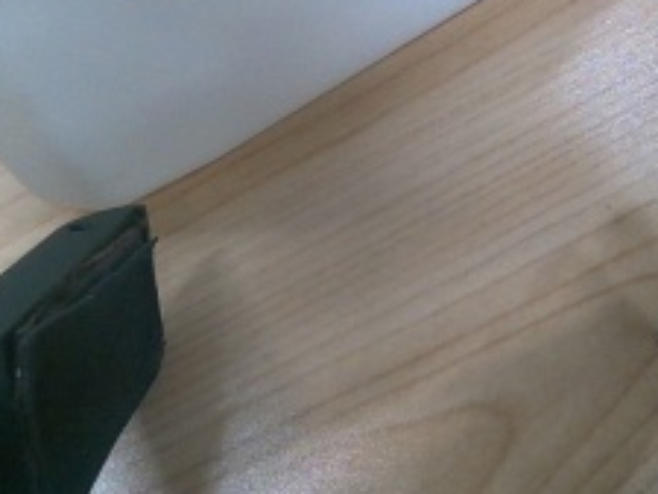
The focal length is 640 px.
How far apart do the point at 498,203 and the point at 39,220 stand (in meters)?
0.08

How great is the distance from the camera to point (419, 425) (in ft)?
0.32

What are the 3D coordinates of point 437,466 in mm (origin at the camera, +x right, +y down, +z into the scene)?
(17, 33, 95)

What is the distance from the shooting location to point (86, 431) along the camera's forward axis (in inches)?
3.04

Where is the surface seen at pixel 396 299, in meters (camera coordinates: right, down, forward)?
(0.011, 0.009, 0.106)

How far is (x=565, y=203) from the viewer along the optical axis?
0.11 m

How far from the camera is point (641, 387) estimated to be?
3.88 inches

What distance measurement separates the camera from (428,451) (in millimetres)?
96

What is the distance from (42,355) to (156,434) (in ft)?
0.12

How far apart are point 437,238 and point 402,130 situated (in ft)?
0.08

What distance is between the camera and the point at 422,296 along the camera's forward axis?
0.11 m

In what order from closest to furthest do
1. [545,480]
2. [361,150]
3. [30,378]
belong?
[30,378] → [545,480] → [361,150]

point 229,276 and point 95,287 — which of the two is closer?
point 95,287

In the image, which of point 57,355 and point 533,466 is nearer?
point 57,355

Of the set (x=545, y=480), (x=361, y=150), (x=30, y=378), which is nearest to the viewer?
(x=30, y=378)

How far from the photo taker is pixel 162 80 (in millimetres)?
100

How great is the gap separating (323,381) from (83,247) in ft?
0.14

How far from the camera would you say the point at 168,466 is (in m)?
0.10

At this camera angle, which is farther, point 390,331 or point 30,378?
point 390,331

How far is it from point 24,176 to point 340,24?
0.06m

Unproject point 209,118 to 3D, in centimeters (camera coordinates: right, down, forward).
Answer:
(-2.0, -2.2, 11.0)

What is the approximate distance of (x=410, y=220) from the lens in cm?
11.2

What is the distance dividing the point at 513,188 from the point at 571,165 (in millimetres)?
13
